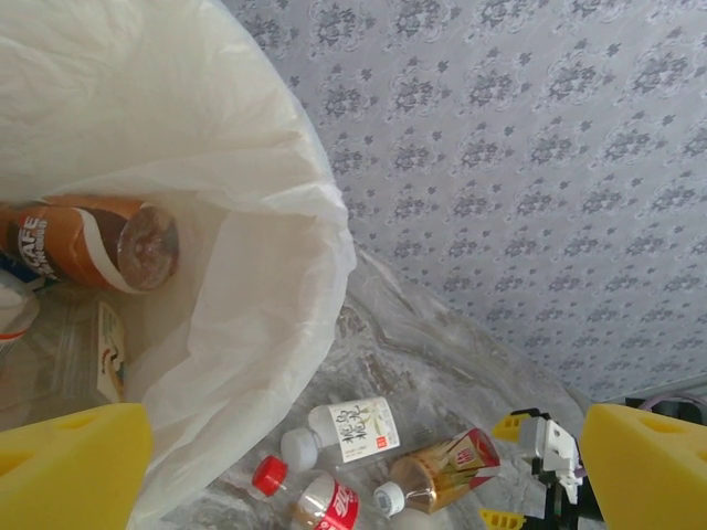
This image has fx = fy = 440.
Along the optical axis, pixel (338,129) lies beyond pixel (220,370) by 35.1cm.
The segment joining pixel (220,370) and pixel (684,124) has a length of 56.6cm.
The range from the camera to pixel (344,31) is 46.9cm.
Pixel (56,195) is at a depth of 27.9cm.
Looking through the camera, pixel (39,237) is about 25.8cm away.
Pixel (81,188) sits 27.4cm from the camera.
The estimated distance from pixel (344,31) to pixel (81,188) is 32.6cm.
